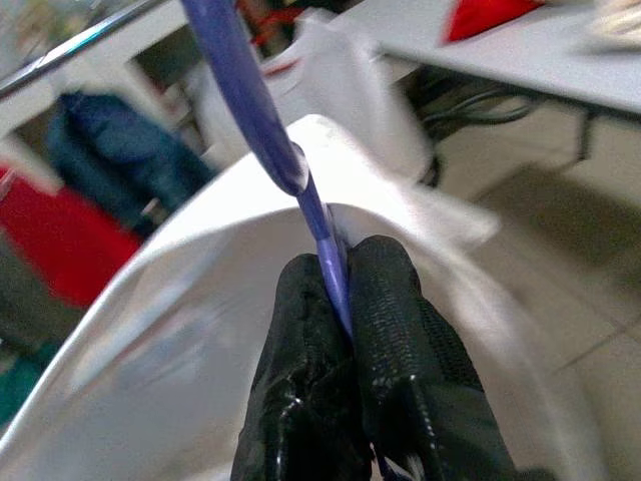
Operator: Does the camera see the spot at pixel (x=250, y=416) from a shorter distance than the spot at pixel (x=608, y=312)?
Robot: Yes.
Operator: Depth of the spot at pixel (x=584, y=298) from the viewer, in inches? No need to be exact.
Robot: 38
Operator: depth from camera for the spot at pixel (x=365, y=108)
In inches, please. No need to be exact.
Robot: 24
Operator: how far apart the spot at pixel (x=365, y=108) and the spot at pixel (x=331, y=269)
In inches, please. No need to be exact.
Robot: 23
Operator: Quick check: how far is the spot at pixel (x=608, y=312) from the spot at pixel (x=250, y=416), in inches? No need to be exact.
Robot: 43
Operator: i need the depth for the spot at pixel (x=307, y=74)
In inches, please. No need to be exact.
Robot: 24
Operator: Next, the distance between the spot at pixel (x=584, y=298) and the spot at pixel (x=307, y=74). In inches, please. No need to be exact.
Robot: 33
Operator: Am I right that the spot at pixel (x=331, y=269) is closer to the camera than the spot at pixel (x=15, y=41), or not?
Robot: Yes.
